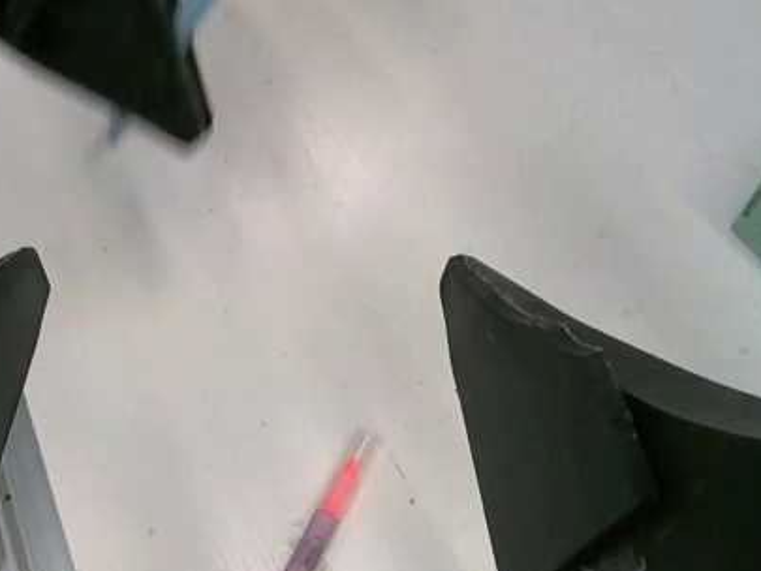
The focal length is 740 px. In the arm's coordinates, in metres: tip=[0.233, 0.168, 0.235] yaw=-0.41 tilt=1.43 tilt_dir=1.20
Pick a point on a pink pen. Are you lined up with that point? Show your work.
Pink pen: at (324, 538)
Spot straight below the gripper: (363, 469)
Offset right in the picture ≈ -0.018 m
Offset up in the picture ≈ -0.029 m
Picture right, in the arm's axes = (cos(yaw), sin(yaw)) = (cos(-0.41), sin(-0.41)) = (0.917, -0.399)
Picture up, in the arm's axes = (-sin(yaw), cos(yaw)) = (0.399, 0.917)
Move = offset right × picture right + offset up × picture up = -0.018 × (0.917, -0.399) + (-0.029) × (0.399, 0.917) = (-0.028, -0.019) m
Target = tip + move = (0.233, 0.168) + (-0.028, -0.019) = (0.205, 0.149) m
Distance to move = √((-0.028)² + (-0.019)²) = 0.034 m
Lined up (within 0.02 m)? 0.034 ≥ 0.02, so no
